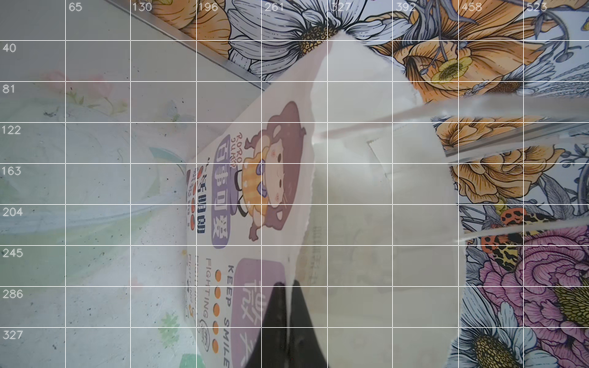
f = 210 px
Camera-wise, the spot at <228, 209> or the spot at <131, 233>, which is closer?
Of the spot at <228, 209> and the spot at <131, 233>, nearest the camera position is the spot at <228, 209>.
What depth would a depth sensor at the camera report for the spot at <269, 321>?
The estimated depth of the spot at <269, 321> from the camera is 3 in.
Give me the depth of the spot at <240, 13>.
The spot at <240, 13> lies at roughly 14 in from the camera.
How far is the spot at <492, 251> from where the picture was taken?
Along the camera's viewing axis, the spot at <492, 251> is 24 in out.
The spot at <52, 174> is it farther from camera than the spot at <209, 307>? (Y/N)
Y
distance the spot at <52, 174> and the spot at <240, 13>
The distance from the spot at <52, 174> to the spot at <240, 13> is 13 in.
